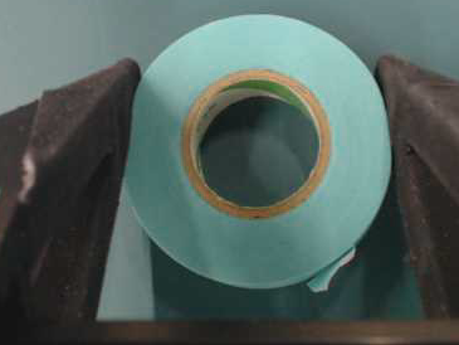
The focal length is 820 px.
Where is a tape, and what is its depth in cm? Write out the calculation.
Location: (237, 58)
Edges: (243, 285), (277, 17)
Apparent size = √((277 − 243)² + (285 − 17)²) = 270 px
True size ≈ 4.9 cm
Depth = focal length × true size / apparent size = 820 × 4.9 / 270 = 14.9 cm
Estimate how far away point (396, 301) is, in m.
0.16
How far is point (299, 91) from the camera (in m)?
0.15
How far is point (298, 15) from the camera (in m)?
0.18
